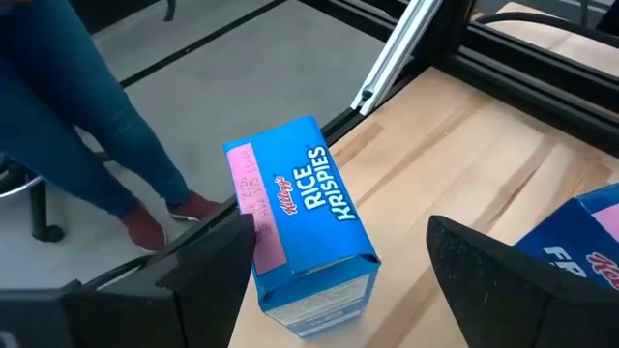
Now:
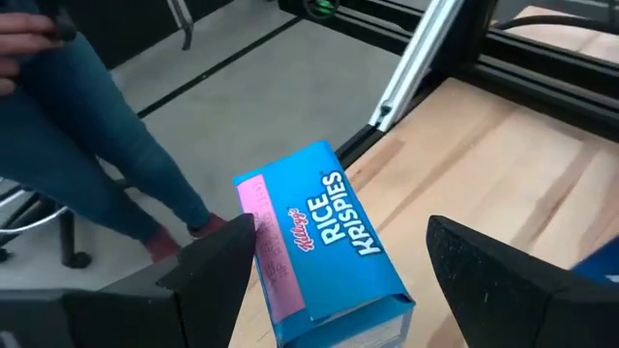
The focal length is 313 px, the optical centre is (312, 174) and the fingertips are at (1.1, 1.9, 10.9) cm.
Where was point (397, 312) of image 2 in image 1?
[365, 271]
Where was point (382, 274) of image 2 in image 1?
[355, 237]
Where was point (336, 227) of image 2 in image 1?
[318, 195]
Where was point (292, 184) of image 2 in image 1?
[280, 154]
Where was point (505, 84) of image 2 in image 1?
[481, 76]
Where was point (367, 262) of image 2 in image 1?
[343, 226]
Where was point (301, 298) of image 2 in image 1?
[283, 254]
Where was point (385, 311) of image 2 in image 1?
[354, 269]
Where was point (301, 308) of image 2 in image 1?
[283, 263]
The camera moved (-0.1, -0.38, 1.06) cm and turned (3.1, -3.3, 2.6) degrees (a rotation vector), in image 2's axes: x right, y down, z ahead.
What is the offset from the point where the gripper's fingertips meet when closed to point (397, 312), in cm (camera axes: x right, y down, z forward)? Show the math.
Same point in image 1: (365, 271)
Lens distortion: small
Corrected for the turn = (365, 271) rotated by (-3.1, 3.3, -2.6) degrees = (390, 288)
Shift in y = 288 - 312 = -24 px
Pixels from centre = 288 - 174 = 114 px
Depth = (focal length * move down - pixels from centre * move ahead) / shift = (313 * (-0.38) - 114 * 1.06) / (-24) = (-118.94 - 120.84) / (-24) = -239.78 / (-24) = 10.0 cm
Right of the camera = (x - centre x) * depth / focal length = (397 - 312) * 10.0 / 313 = 2.7 cm
Down from the camera = (y - centre y) * depth / focal length = (312 - 174) * 10.0 / 313 = 4.4 cm
From the fingertips = (right, down, depth) - fingertips = (2.7, 4.4, 10.0) - (1.1, 1.9, 10.9) = (1.6, 2.5, -0.9) cm
Would the fingertips close on that exact spot? no
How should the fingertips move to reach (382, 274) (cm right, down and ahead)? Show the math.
Same point in image 1: (355, 237)
Lens distortion: small
Corrected for the turn = (355, 237) rotated by (-3.1, 3.3, -2.6) degrees = (377, 253)
Shift in y = 253 - 274 = -21 px
Pixels from centre = 253 - 174 = 79 px
Depth = (focal length * move down - pixels from centre * move ahead) / shift = (313 * (-0.38) - 79 * 1.06) / (-21) = (-118.94 - 83.74) / (-21) = -202.68 / (-21) = 9.7 cm
Right of the camera = (x - centre x) * depth / focal length = (382 - 312) * 9.7 / 313 = 2.2 cm
Down from the camera = (y - centre y) * depth / focal length = (274 - 174) * 9.7 / 313 = 3.1 cm
From the fingertips = (right, down, depth) - fingertips = (2.2, 3.1, 9.7) - (1.1, 1.9, 10.9) = (1.1, 1.2, -1.2) cm
Would the fingertips close on that exact spot? yes
